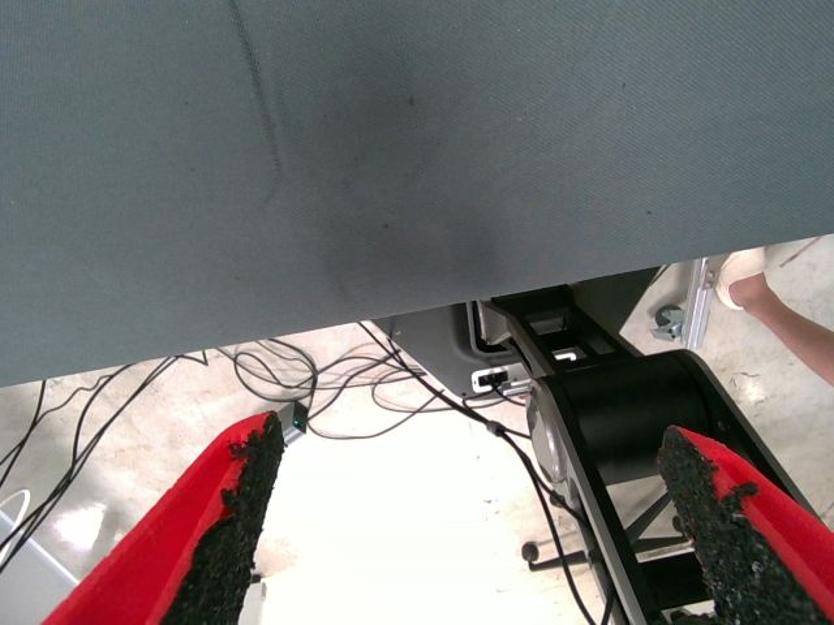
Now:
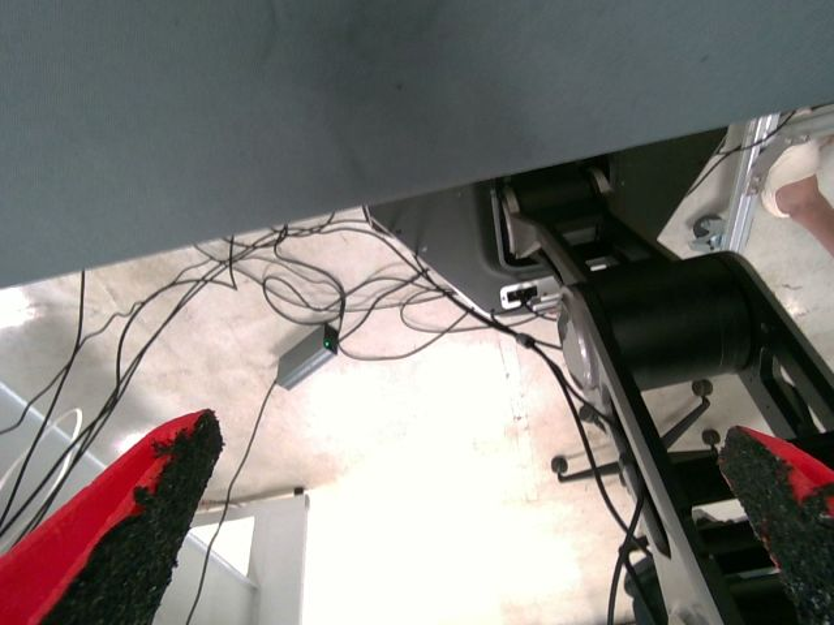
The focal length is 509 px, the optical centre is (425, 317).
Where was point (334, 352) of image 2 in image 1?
[303, 430]
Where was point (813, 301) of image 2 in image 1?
[770, 389]
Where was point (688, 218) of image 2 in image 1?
[650, 307]
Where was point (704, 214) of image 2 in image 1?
[665, 304]
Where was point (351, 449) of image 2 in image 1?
[314, 533]
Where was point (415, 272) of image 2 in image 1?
[387, 353]
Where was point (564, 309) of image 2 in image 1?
[533, 401]
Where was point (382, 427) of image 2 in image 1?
[348, 510]
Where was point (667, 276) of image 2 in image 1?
[630, 374]
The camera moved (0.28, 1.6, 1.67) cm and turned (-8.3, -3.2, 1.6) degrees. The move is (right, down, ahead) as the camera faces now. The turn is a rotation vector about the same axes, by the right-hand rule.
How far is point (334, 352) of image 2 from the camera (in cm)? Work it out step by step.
In image 1: (303, 430)
Lens distortion: small
Without the rotation = (303, 430) rotated by (8.3, 3.2, -1.6) degrees = (337, 357)
Disparity in y = 357 − 352 = 5 px, too small to triangulate
Depth ≈ 143.8 cm
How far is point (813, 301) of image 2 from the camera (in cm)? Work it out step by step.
In image 1: (770, 389)
Lens distortion: small
Without the rotation = (770, 389) rotated by (8.3, 3.2, -1.6) degrees = (811, 306)
Disparity in y = 306 − 301 = 5 px, too small to triangulate
Depth ≈ 152.6 cm
